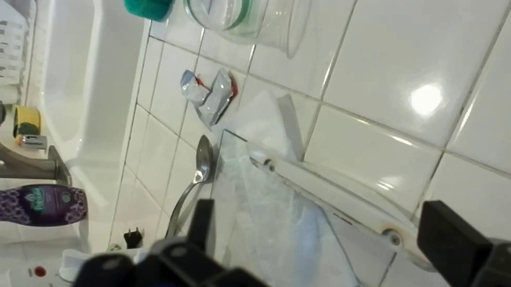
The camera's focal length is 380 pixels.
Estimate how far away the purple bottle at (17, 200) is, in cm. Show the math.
Actual size ≈ 7.4 cm
Edges: (17, 187), (17, 223)
Apparent size = 223 - 187 = 36 px
Depth = focal length · actual size / apparent size = 380 · 7.4 / 36 = 78.1 cm
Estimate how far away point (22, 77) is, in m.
1.57
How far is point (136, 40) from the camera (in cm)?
97.1
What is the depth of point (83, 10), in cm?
116.3
